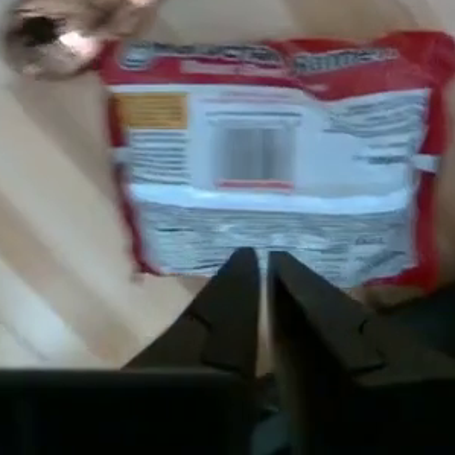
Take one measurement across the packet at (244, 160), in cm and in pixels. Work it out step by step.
Actual size ~ 12.3 cm
Opposite edges: (117, 160), (439, 160)
Apparent size = 439 - 117 = 322 px
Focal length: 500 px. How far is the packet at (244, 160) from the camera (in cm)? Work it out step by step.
Distance from the camera = focal length * actual size / apparent size = 500 * 12.3 / 322 = 19.1 cm
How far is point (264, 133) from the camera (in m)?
0.180
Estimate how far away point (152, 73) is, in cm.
18.1
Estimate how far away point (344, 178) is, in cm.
18.3
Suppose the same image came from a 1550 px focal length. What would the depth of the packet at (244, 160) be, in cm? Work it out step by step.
Distance from the camera = focal length * actual size / apparent size = 1550 * 12.3 / 322 = 59.2 cm
